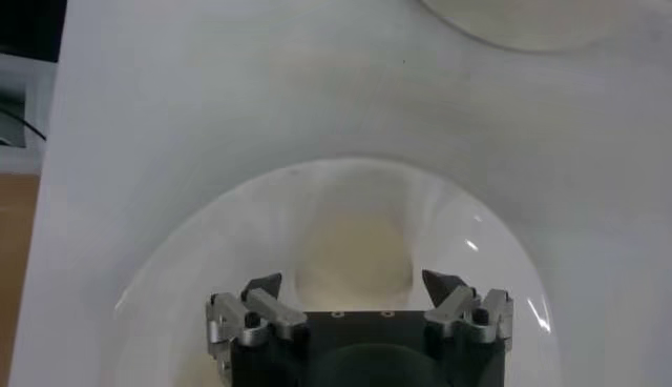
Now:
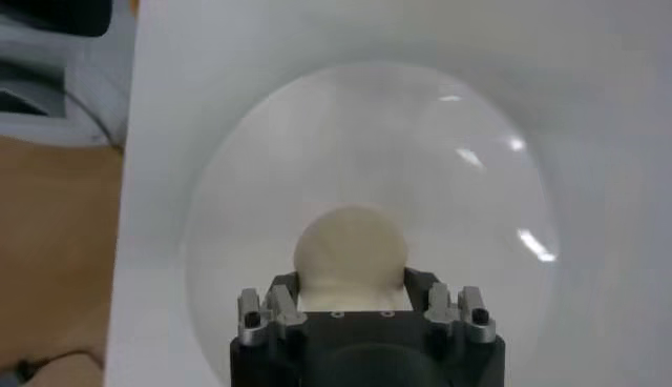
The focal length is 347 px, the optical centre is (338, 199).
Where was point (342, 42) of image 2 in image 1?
[310, 125]
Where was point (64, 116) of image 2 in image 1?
[24, 146]
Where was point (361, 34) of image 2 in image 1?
[333, 115]
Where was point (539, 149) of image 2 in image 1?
[538, 249]
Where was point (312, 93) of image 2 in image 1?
[267, 193]
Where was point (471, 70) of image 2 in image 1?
[463, 159]
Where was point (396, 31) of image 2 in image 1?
[375, 112]
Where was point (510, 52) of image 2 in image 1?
[508, 137]
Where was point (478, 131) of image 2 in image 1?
[468, 236]
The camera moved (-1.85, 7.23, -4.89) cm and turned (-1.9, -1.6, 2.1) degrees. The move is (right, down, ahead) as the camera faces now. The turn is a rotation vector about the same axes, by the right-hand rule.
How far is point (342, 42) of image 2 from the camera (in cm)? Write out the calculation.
Match in image 1: (310, 125)
Lens distortion: small
With the camera's turn undone = (310, 125) rotated by (1.9, 1.6, -2.1) degrees = (317, 114)
Shift in y = 114 - 42 = 72 px
Pixels from centre = 114 - 199 = -85 px
Depth = (focal length * move down - pixels from centre * move ahead) / shift = (347 * 7.23 - (-85) * (-4.89)) / 72 = (2508.81 - 415.65) / 72 = 2093.16 / 72 = 29.1 cm
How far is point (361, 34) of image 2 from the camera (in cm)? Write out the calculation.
Match in image 1: (333, 115)
Lens distortion: small
With the camera's turn undone = (333, 115) rotated by (1.9, 1.6, -2.1) degrees = (339, 103)
Shift in y = 103 - 34 = 69 px
Pixels from centre = 103 - 199 = -96 px
Depth = (focal length * move down - pixels from centre * move ahead) / shift = (347 * 7.23 - (-96) * (-4.89)) / 69 = (2508.81 - 469.44) / 69 = 2039.37 / 69 = 29.6 cm
